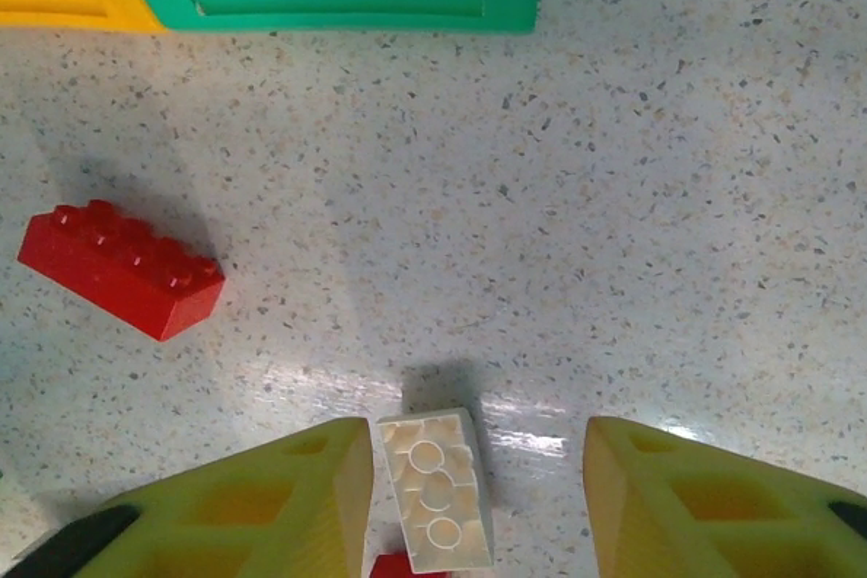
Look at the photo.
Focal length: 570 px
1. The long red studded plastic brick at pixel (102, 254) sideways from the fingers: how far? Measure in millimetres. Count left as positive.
134
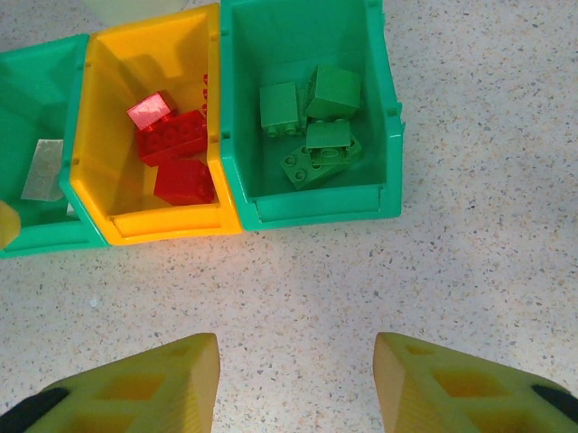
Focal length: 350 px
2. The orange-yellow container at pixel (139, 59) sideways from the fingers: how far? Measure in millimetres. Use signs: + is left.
141
